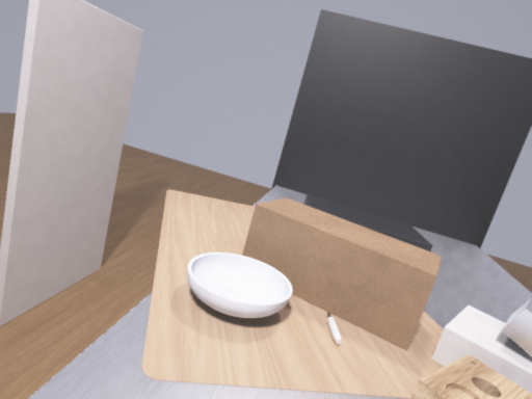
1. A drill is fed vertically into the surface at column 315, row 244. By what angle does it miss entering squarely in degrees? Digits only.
90
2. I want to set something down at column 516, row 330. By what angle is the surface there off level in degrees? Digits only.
90
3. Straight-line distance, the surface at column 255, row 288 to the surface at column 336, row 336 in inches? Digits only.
4.2
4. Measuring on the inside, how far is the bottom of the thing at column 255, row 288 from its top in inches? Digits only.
1.2
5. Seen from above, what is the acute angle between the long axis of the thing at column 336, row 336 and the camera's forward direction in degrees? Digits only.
5
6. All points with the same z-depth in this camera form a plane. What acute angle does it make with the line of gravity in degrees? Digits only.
13
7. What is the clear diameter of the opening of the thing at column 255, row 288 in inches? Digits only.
4.2
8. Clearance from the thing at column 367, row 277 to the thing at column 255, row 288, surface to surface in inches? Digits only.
0.9
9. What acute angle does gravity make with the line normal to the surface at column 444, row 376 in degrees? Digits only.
0
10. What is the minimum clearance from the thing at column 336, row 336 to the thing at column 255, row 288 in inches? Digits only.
2.1
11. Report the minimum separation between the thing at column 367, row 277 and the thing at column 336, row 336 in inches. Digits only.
0.4
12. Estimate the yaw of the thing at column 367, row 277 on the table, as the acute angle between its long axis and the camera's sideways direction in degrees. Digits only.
28
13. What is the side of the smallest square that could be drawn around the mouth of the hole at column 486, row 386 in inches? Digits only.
1.0
